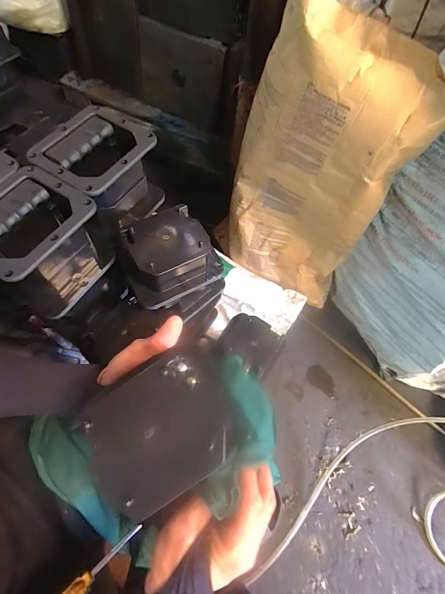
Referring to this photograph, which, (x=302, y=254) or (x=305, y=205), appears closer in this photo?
(x=305, y=205)

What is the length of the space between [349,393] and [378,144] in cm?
56.7

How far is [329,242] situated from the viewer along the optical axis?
80.5cm

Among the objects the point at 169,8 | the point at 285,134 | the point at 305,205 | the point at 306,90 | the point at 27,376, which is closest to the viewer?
the point at 27,376

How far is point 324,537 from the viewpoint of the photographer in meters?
0.702

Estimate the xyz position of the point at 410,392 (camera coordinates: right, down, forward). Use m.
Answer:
(0.506, 0.262, 0.881)

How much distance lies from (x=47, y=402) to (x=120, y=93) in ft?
4.341

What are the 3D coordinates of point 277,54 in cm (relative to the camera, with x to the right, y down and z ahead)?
(9.8, -43.9, 60.3)

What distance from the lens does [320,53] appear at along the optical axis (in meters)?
0.531

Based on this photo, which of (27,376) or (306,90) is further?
(306,90)

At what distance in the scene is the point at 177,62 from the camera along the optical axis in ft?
3.504

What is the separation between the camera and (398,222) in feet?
2.367

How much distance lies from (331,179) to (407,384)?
607mm

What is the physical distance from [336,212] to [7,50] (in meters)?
0.841

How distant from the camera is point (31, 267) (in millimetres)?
364

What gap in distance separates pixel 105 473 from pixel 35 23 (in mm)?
1570

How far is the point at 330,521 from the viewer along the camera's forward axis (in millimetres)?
722

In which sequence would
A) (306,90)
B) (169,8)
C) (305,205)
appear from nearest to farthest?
1. (306,90)
2. (305,205)
3. (169,8)

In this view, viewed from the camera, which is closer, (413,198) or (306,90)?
(306,90)

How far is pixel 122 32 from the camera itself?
1.135 meters

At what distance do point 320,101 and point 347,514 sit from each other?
2.831 ft

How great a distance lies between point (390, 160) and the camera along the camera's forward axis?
1.865 ft

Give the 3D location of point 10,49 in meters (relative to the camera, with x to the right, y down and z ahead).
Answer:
(-0.497, -0.576, 0.742)
